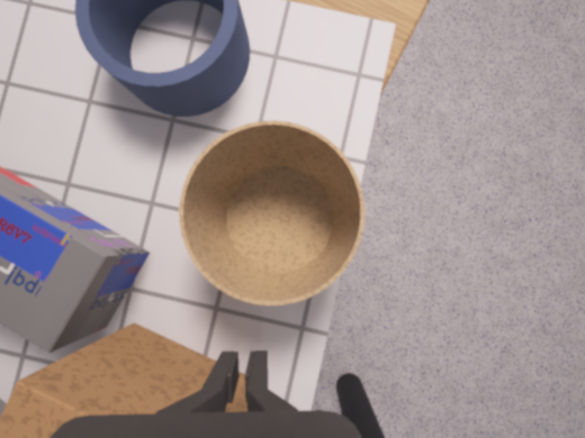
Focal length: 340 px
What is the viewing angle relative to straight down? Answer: About 4 deg
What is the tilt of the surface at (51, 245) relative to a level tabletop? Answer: About 0 deg
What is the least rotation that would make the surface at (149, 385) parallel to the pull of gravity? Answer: About 0 deg
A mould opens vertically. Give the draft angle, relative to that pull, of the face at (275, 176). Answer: About 90 deg
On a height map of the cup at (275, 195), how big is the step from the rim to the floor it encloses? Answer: About 6.0 cm
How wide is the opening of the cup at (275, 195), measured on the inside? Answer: About 8.7 cm
